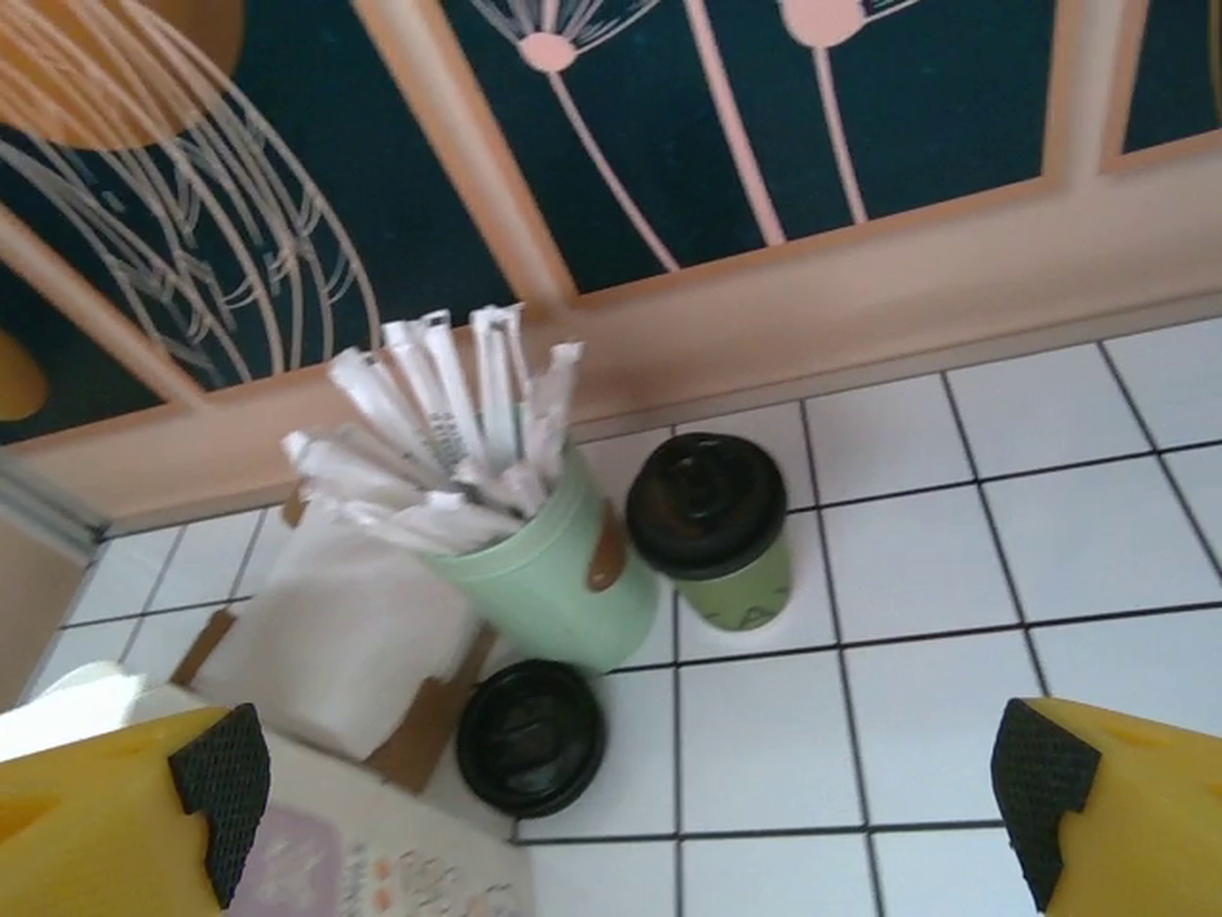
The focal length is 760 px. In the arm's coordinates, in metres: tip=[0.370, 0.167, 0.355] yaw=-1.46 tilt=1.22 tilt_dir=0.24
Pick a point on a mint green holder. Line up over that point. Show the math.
Mint green holder: pixel (566, 587)
Going straight down, the gripper lands: below the image
Gap right in the image ≈ -0.115 m
Gap up in the image ≈ 0.193 m
Image right, in the arm's axes = (cos(yaw), sin(yaw)) = (cos(-1.46), sin(-1.46)) = (0.111, -0.994)
Image up, in the arm's axes = (-sin(yaw), cos(yaw)) = (0.994, 0.111)
Move = gap right × image right + gap up × image up = -0.115 × (0.111, -0.994) + 0.193 × (0.994, 0.111) = (0.179, 0.136) m
Goal = tip + move = (0.370, 0.167) + (0.179, 0.136) = (0.549, 0.303) m
Distance to move = √(0.179² + 0.136²) = 0.225 m
Lined up to begin with (within 0.02 m)? 0.225 ≥ 0.02, so no
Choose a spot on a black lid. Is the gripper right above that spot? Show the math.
Black lid: pixel (707, 497)
Going straight down, the gripper lands: below the image
Gap right in the image ≈ -0.028 m
Gap up in the image ≈ 0.213 m
Image right, in the arm's axes = (cos(yaw), sin(yaw)) = (cos(-1.46), sin(-1.46)) = (0.111, -0.994)
Image up, in the arm's axes = (-sin(yaw), cos(yaw)) = (0.994, 0.111)
Move = gap right × image right + gap up × image up = -0.028 × (0.111, -0.994) + 0.213 × (0.994, 0.111) = (0.209, 0.051) m
Goal = tip + move = (0.370, 0.167) + (0.209, 0.051) = (0.579, 0.218) m
Distance to move = √(0.209² + 0.051²) = 0.215 m
Lined up (within 0.02 m)? 0.215 ≥ 0.02, so no
